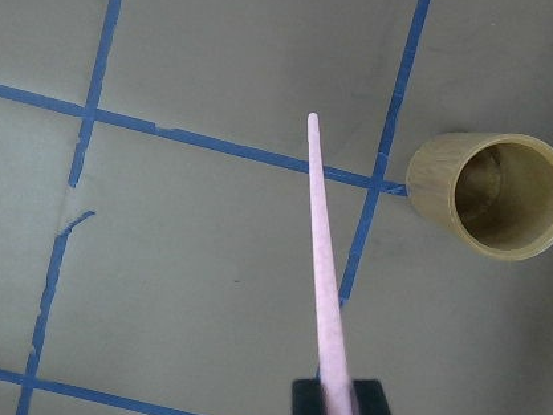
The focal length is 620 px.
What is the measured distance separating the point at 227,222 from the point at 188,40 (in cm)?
15.3

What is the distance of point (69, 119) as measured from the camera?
1.675 ft

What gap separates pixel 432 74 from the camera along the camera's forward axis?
0.505m

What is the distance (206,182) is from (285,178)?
67 millimetres

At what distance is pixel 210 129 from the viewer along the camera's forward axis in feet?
1.678

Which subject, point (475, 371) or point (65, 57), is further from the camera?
point (475, 371)

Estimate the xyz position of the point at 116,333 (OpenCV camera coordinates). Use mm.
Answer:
(-138, 108, 535)

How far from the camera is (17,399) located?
1.783 feet

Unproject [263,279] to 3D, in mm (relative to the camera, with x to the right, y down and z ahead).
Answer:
(-11, 61, 528)

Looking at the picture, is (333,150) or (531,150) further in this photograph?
(333,150)

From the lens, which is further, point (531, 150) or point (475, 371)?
point (475, 371)

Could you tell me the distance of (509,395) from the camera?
54.3 cm

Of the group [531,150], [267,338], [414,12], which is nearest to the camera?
[531,150]

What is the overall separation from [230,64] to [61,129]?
0.149 meters

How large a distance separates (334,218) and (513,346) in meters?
0.195

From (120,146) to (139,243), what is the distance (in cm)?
8.3

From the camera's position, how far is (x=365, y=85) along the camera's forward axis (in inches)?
19.95

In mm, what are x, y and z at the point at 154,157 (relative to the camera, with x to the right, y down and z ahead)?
(-101, -42, 515)

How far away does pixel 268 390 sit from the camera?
1.778ft

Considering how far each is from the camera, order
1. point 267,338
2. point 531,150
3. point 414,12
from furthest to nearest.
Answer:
point 267,338
point 414,12
point 531,150

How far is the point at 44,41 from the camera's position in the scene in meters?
0.502

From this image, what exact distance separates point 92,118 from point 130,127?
3.2 centimetres

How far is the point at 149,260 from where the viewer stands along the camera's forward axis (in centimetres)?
52.7
